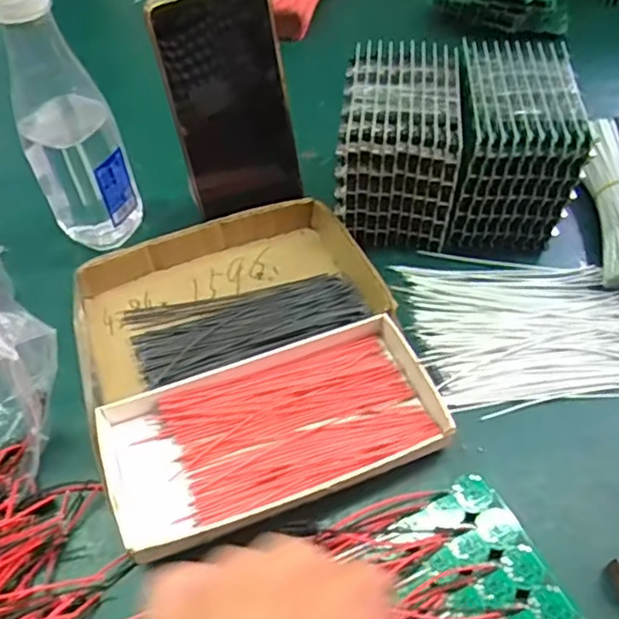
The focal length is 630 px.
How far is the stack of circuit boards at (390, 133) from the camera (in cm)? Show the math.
Opposite edges: (407, 41), (391, 246)
True size ~ 15.0 cm
Size in the image = sqrt((407 - 391)**2 + (246 - 41)**2) = 206 px
Depth = focal length * true size / size in the image = 630 * 15.0 / 206 = 45.9 cm
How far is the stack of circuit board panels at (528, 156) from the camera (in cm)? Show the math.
Opposite edges: (530, 38), (516, 250)
True size ~ 15.5 cm
Size in the image = sqrt((530 - 516)**2 + (250 - 38)**2) = 212 px
Depth = focal length * true size / size in the image = 630 * 15.5 / 212 = 46.1 cm
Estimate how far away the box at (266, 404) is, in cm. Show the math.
Opposite edges: (89, 418), (397, 302)
True size ~ 21.1 cm
Size in the image = sqrt((397 - 89)**2 + (418 - 302)**2) = 329 px
Depth = focal length * true size / size in the image = 630 * 21.1 / 329 = 40.4 cm
